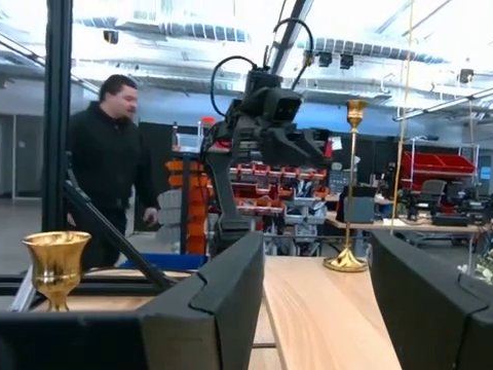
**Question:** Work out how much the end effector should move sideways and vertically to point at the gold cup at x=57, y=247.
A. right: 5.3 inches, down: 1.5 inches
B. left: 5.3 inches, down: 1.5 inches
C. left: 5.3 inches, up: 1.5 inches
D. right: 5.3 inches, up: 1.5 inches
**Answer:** B

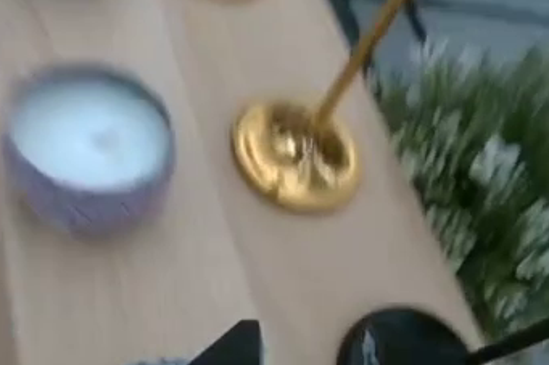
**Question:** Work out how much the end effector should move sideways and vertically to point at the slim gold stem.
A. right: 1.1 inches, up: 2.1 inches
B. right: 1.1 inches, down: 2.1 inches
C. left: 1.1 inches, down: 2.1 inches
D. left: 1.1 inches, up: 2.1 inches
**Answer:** A

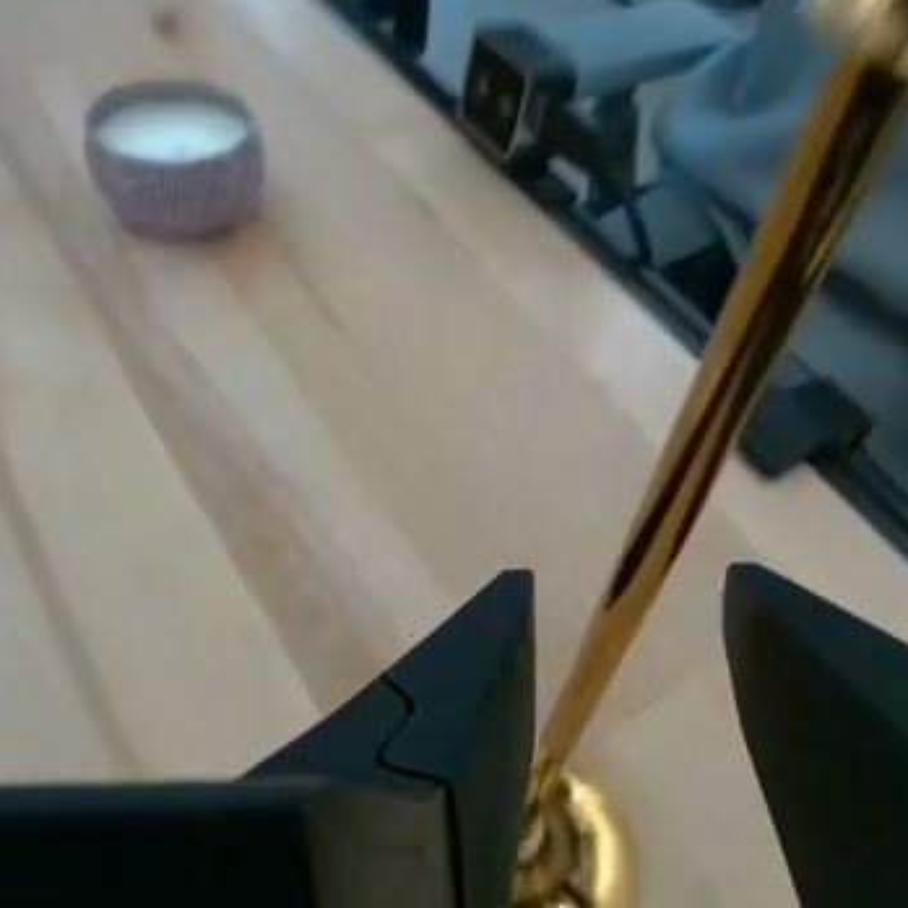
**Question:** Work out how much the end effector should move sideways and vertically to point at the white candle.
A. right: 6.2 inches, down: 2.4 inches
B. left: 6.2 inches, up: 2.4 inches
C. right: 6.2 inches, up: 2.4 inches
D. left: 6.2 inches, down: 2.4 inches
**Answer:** B

